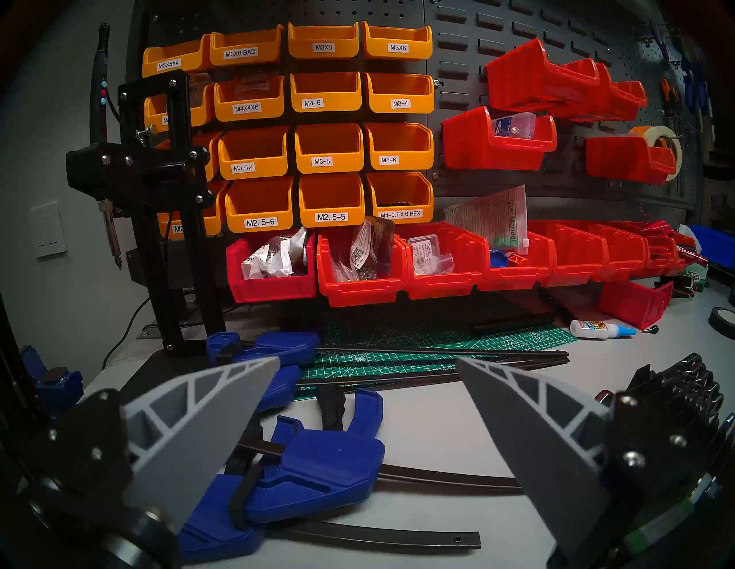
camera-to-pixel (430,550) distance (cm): 15.7
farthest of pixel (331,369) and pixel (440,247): pixel (440,247)
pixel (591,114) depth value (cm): 37.7
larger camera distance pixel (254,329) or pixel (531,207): pixel (531,207)
